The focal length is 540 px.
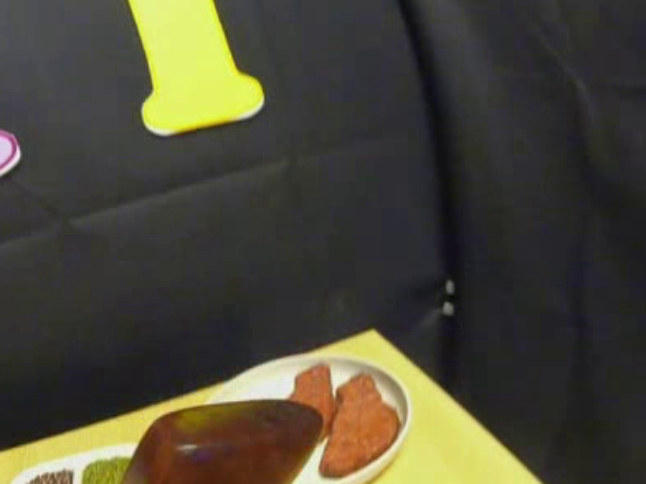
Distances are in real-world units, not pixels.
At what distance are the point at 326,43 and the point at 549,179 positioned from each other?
0.356 m

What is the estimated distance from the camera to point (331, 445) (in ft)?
1.342

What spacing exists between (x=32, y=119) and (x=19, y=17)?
0.149 m

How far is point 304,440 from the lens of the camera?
0.082 m

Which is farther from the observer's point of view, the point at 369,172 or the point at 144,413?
the point at 369,172

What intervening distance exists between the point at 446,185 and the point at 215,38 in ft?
1.374

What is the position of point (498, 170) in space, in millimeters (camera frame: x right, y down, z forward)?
(263, -125, 738)

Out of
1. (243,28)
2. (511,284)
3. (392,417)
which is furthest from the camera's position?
(511,284)

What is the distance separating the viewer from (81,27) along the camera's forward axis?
0.520 metres

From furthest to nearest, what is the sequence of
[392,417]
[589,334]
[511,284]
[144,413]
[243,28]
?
[511,284], [589,334], [243,28], [144,413], [392,417]

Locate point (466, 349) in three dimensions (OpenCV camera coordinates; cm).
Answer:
(25.9, 19.4, 88.1)

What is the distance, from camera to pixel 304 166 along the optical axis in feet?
2.274

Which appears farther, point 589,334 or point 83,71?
point 589,334

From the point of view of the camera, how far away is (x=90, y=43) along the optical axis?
529mm

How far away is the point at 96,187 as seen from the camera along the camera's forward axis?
22.10 inches

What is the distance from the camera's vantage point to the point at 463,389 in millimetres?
905

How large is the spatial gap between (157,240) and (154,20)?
0.312 meters

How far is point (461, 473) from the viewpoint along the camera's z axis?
375 millimetres

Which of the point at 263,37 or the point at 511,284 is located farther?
the point at 511,284

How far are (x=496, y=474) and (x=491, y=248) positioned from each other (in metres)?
0.480

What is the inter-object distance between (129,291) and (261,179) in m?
0.232

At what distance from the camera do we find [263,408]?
0.086 m

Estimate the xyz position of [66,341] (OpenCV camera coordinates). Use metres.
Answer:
(-0.308, 0.133, 0.570)
